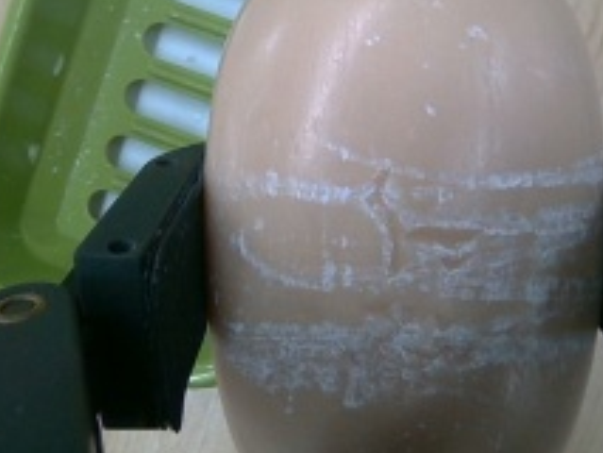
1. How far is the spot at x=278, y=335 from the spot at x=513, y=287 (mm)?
27 mm
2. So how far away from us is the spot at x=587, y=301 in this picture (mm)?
75 mm
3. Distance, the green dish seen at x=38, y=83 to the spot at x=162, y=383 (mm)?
122 mm
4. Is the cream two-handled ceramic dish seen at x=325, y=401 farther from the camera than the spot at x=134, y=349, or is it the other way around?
There isn't a cream two-handled ceramic dish in this view.
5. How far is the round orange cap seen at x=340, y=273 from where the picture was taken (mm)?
I'd need a view that shows the round orange cap, and this one doesn't.
